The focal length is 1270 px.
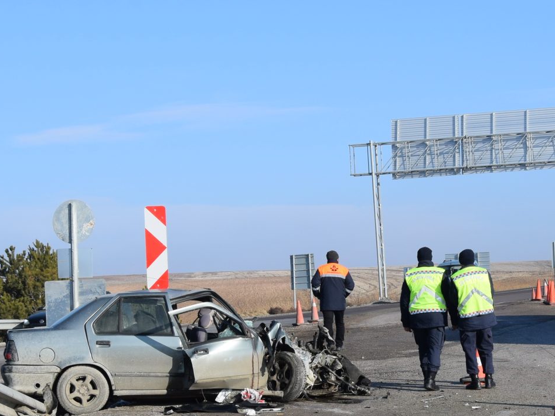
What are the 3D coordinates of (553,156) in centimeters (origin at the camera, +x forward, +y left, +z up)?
(4996, -1093, 206)

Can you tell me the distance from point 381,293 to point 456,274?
1607 inches

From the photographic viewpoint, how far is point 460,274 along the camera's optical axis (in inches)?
632

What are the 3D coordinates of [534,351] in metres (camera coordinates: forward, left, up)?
(22.23, -4.55, -2.55)

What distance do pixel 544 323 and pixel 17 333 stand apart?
18628mm

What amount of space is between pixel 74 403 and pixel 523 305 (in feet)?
96.7

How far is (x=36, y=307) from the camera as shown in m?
39.1

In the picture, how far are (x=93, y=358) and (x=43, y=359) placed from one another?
0.54 m

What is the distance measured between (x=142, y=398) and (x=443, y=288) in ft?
13.2

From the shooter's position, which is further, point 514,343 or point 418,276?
point 514,343

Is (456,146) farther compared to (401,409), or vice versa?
(456,146)

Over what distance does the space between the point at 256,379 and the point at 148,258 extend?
3.60 meters

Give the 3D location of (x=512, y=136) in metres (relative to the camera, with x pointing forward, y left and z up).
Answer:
(50.30, -9.33, 2.88)

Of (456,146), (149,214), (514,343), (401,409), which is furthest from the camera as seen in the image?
(456,146)

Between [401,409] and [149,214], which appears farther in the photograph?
[149,214]

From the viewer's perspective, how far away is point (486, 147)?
166 feet

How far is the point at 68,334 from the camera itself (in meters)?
14.4

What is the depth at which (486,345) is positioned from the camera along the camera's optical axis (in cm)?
1605

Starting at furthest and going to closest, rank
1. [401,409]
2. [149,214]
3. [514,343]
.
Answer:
[514,343]
[149,214]
[401,409]

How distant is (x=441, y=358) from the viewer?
1891 cm

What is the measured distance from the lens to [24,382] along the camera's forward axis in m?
14.3

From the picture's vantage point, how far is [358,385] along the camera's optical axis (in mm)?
15475

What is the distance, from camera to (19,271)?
40.3 meters
